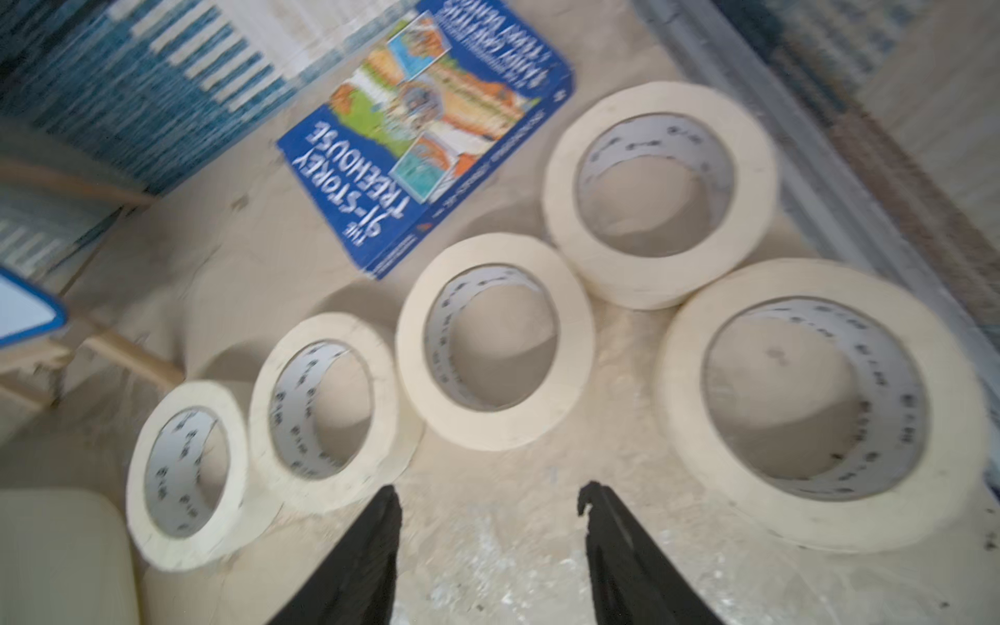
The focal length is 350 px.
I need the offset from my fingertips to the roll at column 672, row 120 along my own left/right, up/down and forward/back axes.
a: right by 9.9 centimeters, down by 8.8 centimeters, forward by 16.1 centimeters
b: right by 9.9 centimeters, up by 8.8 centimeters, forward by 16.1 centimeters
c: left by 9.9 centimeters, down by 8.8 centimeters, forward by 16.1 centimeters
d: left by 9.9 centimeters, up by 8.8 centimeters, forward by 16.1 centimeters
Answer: b: right by 9.9 centimeters, up by 8.8 centimeters, forward by 16.1 centimeters
